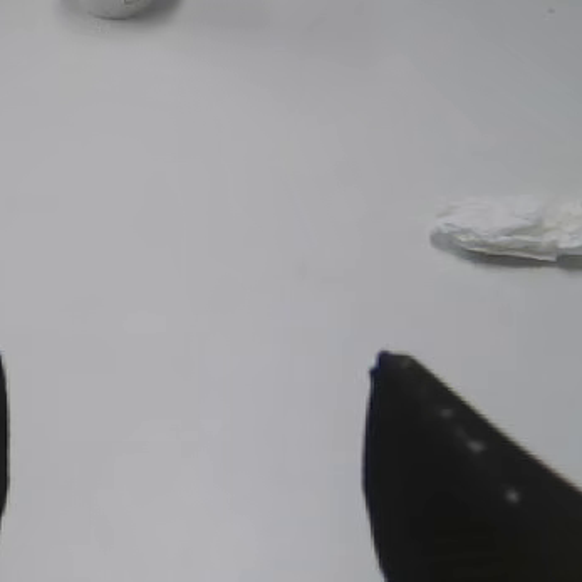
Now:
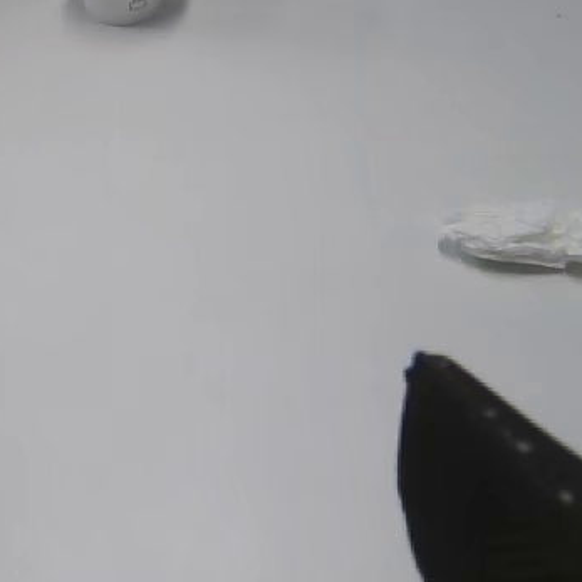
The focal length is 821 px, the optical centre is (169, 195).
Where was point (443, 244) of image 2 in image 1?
[435, 237]
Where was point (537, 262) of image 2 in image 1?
[528, 255]
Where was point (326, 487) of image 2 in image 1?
[317, 478]
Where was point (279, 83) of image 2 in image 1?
[272, 77]
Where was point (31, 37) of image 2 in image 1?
[24, 31]
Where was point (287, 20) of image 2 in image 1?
[281, 15]
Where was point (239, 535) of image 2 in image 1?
[230, 526]
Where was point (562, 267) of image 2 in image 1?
[553, 260]
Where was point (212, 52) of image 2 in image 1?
[206, 46]
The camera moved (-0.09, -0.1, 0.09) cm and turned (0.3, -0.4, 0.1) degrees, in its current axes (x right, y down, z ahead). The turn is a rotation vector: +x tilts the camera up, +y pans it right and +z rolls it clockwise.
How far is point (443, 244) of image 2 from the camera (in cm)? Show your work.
Same point in image 1: (435, 237)
Lens distortion: small
With the camera's turn undone = (435, 237) rotated by (-0.3, 0.4, -0.1) degrees = (442, 241)
Disparity in y = 241 - 244 = -3 px, too small to triangulate
Depth by eye ≈ 46.1 cm
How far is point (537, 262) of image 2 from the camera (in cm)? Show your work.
Same point in image 1: (528, 255)
Lens distortion: small
With the camera's turn undone = (528, 255) rotated by (-0.3, 0.4, -0.1) degrees = (535, 259)
Disparity in y = 259 - 262 = -3 px, too small to triangulate
Depth by eye ≈ 43.5 cm
